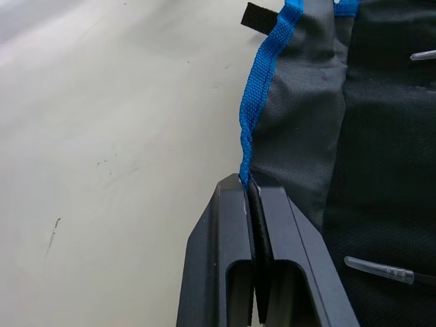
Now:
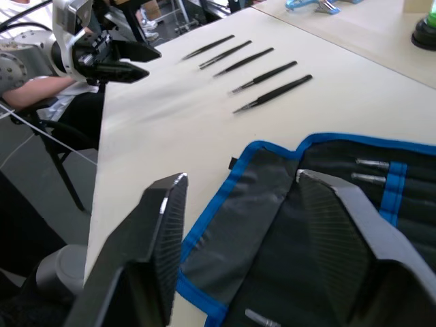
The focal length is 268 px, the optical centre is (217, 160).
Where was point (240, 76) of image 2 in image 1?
out of view
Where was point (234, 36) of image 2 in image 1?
out of view
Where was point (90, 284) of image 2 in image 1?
on the gripper
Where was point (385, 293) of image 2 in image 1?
on the gripper
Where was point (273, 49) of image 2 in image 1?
out of view
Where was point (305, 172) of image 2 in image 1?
on the gripper
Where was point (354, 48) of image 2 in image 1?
out of view
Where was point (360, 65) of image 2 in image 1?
out of view
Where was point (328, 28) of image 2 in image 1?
out of view
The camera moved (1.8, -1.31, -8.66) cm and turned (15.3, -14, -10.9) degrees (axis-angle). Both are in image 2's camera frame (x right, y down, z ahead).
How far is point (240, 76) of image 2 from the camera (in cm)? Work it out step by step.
Same point in image 1: out of view, so can't triangulate
Estimated depth ≈ 43.0 cm
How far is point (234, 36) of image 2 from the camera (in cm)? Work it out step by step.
Same point in image 1: out of view, so can't triangulate
Estimated depth ≈ 55.6 cm
